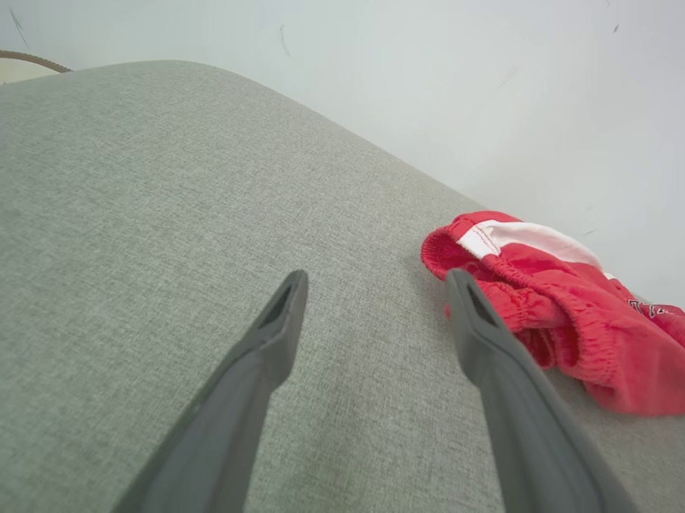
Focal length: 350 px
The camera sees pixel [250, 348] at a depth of 7.9 centimeters.
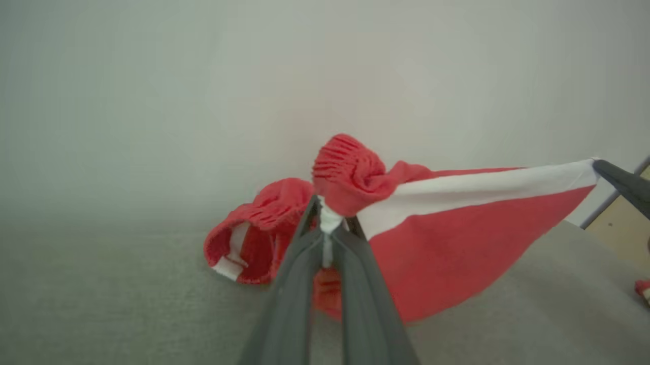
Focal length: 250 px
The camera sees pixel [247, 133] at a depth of 27.2 centimeters.
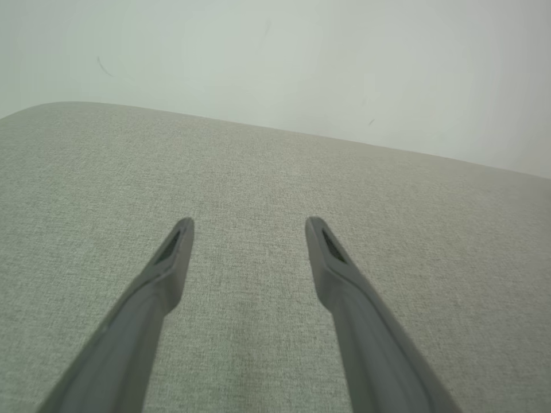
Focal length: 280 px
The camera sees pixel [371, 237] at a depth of 24.5 centimeters.
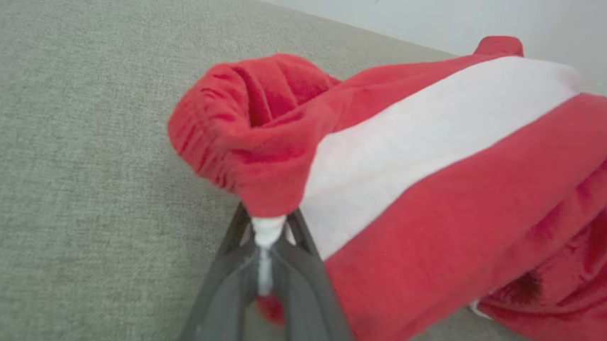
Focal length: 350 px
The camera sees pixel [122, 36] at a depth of 17.2 centimeters.
